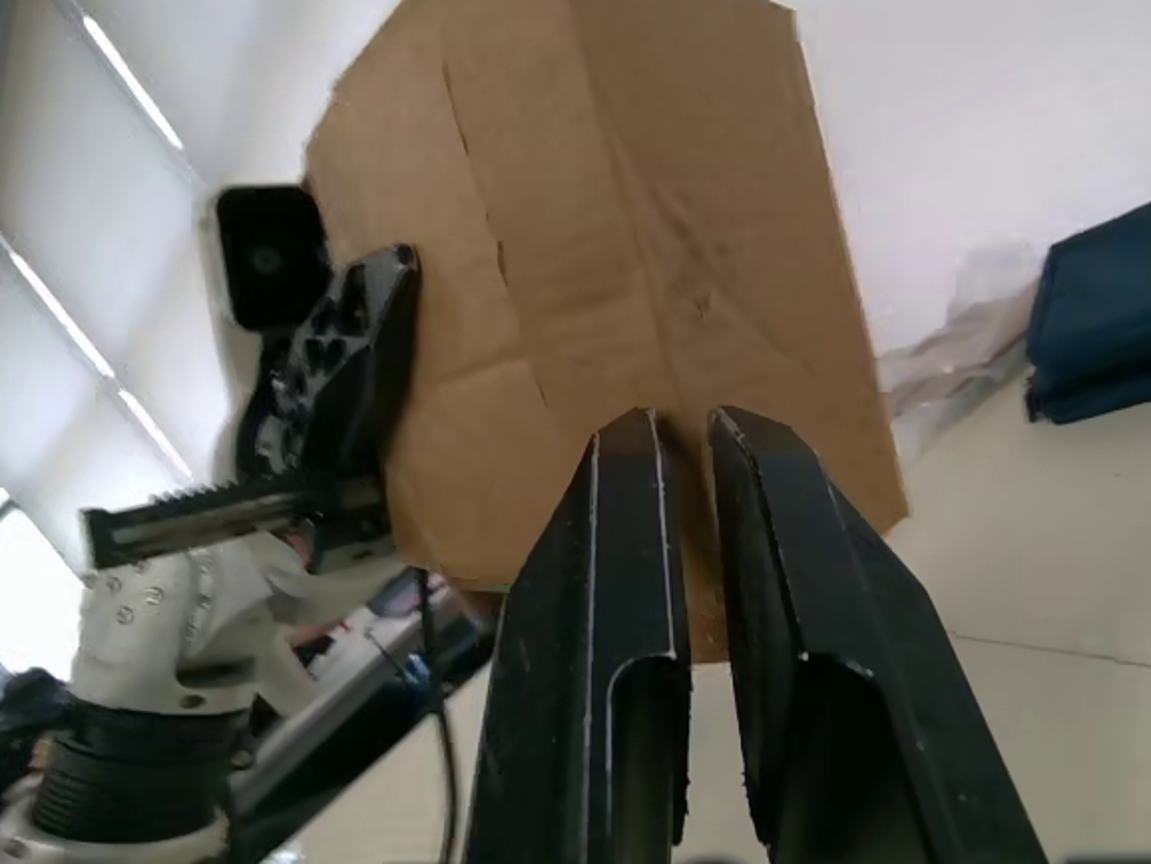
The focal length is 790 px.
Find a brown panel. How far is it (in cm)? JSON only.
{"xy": [618, 251], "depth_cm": 10.1}
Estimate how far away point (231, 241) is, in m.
0.203
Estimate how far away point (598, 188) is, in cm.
10.1
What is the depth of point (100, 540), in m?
0.142
